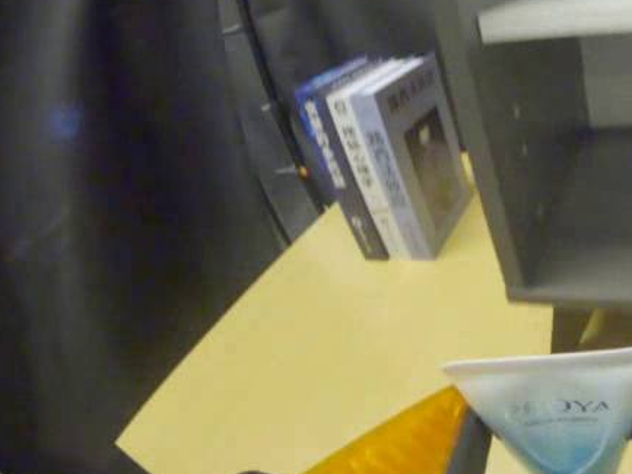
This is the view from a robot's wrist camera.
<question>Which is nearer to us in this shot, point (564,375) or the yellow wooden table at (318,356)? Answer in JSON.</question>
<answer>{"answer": "point (564,375)"}</answer>
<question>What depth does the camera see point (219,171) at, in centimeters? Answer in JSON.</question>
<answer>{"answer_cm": 97.9}</answer>
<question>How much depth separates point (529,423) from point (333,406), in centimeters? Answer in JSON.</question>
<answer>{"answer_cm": 35.5}</answer>
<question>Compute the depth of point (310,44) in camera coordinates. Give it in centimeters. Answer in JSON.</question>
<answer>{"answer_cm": 87.4}</answer>
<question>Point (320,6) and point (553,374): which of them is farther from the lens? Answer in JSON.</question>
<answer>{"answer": "point (320,6)"}</answer>
